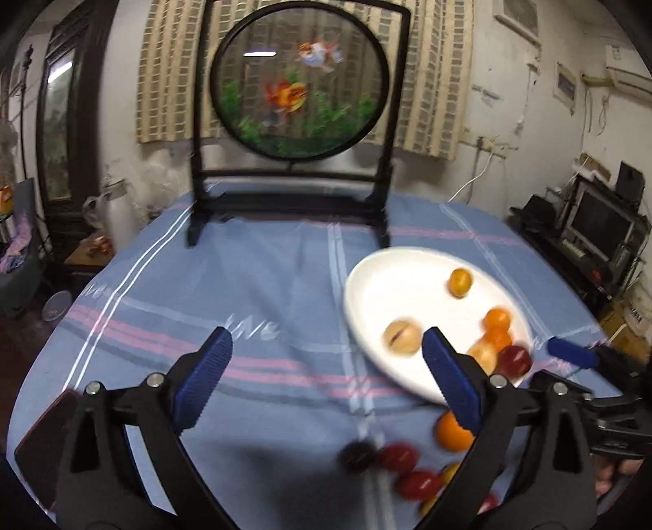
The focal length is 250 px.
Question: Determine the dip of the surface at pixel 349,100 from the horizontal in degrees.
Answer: 89

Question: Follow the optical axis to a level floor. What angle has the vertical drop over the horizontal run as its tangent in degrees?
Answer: 36

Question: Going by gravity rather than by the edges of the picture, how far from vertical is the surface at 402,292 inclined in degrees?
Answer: 86

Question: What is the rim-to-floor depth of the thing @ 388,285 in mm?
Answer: 30

